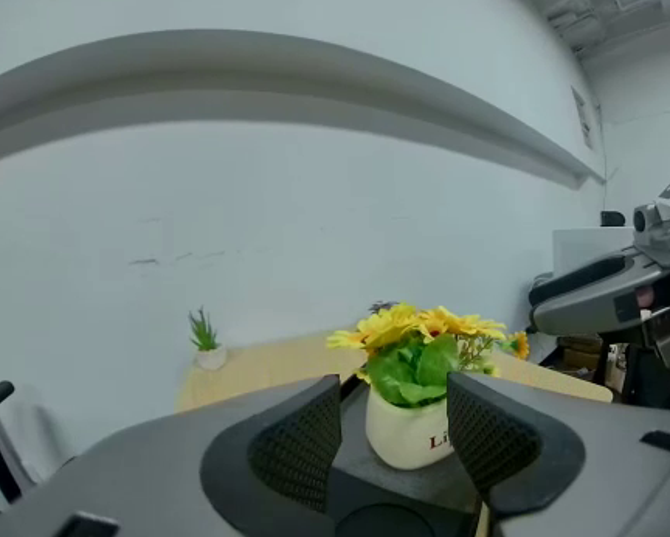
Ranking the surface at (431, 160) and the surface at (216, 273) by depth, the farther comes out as the surface at (431, 160).
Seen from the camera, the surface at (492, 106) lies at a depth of 649 mm.
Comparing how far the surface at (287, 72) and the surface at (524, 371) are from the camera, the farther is the surface at (287, 72).
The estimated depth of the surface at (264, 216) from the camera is 616 mm.
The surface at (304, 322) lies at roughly 669 mm from the camera.
